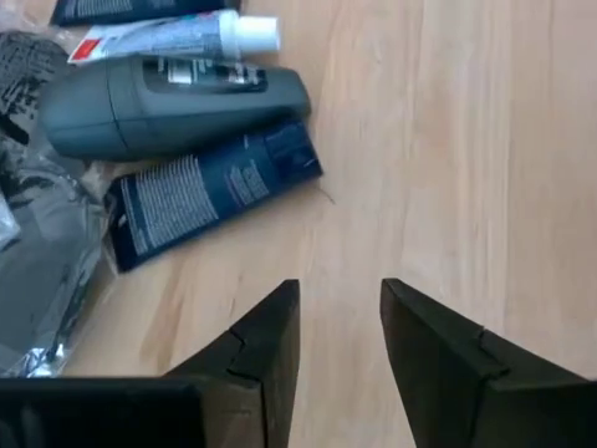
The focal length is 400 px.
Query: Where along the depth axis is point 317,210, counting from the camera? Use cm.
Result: 18.5 cm
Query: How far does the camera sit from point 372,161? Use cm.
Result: 19.1 cm
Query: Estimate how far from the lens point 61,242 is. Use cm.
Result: 16.7 cm
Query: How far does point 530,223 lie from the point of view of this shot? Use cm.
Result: 18.0 cm
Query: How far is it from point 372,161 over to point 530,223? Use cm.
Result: 7.6 cm
